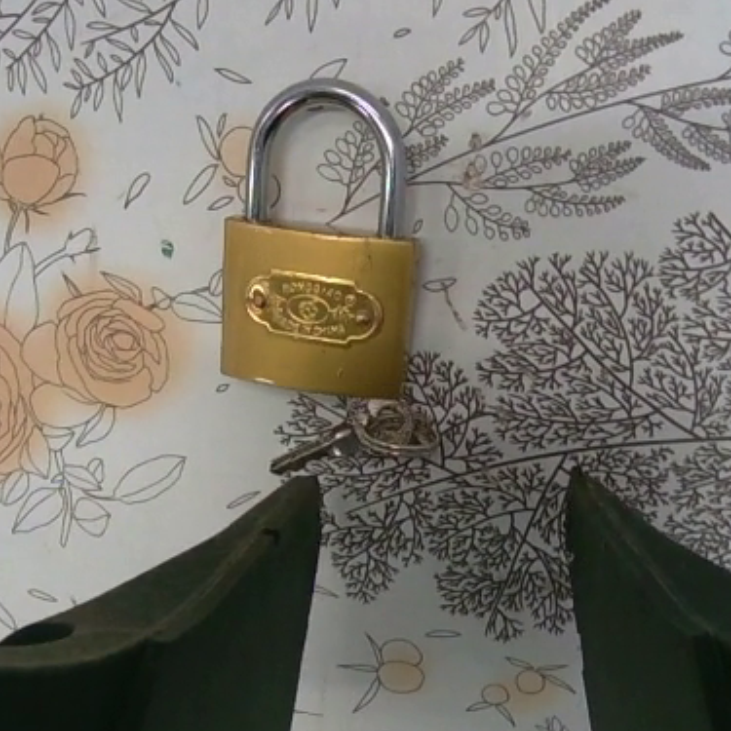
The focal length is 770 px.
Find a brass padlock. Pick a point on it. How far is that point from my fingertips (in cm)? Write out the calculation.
Where the fingertips would meet: at (441, 493), depth ≈ 14.9 cm
Brass padlock: at (316, 303), depth ≈ 14.3 cm
Ahead = object depth - fingertip depth = 14.3 - 14.9 = -0.6 cm
Right of the fingertips ≈ -2.3 cm
Down from the fingertips ≈ -3.6 cm
Total distance = √(ahead² + right² + down²) = √((-0.6)² + (-2.3)² + (-3.6)²) = 4.3 cm
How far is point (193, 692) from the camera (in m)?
0.079
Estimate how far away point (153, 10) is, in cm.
14.3
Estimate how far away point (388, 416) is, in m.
0.160
